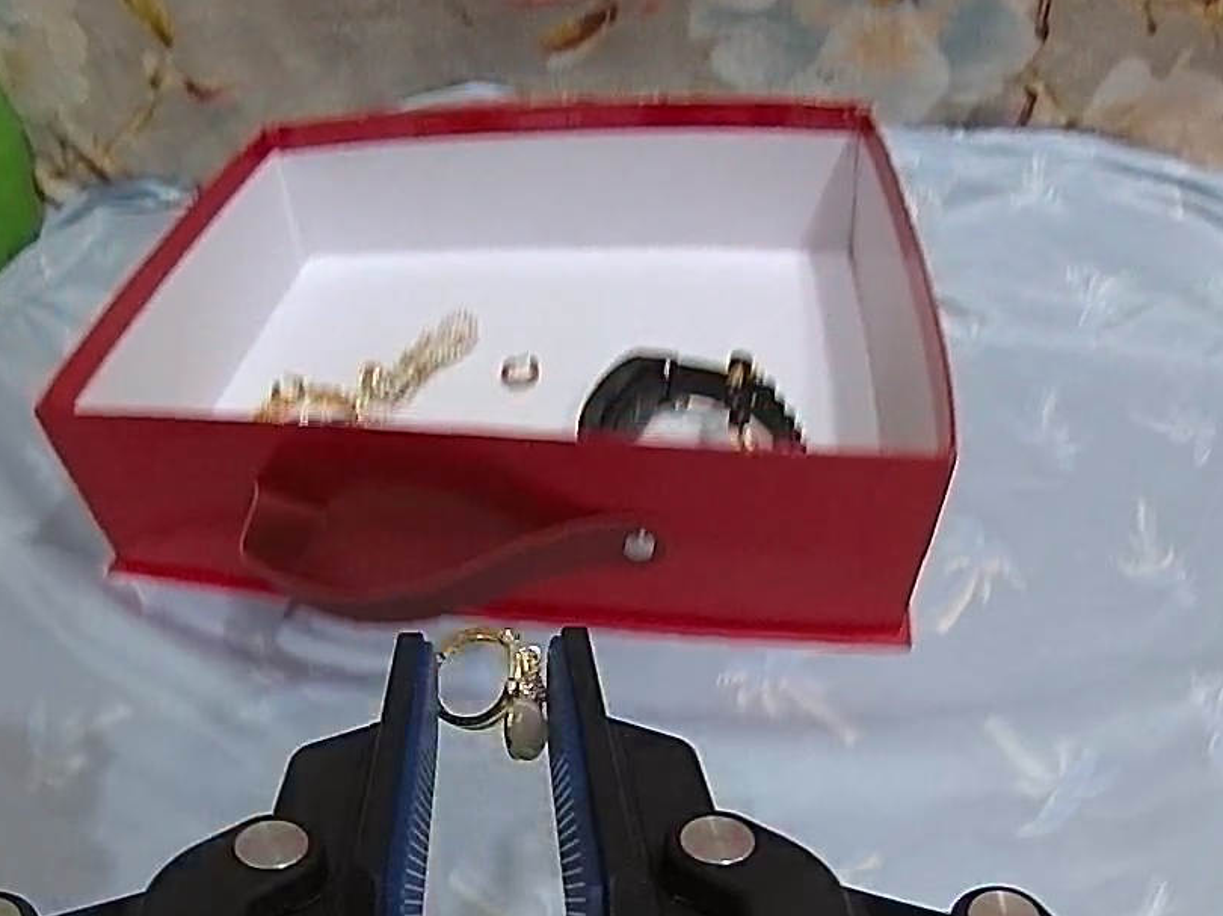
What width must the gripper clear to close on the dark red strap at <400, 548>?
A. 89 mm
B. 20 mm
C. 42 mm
C
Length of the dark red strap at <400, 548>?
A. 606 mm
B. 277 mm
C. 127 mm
C
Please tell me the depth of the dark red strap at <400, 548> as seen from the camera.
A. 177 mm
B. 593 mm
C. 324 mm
C
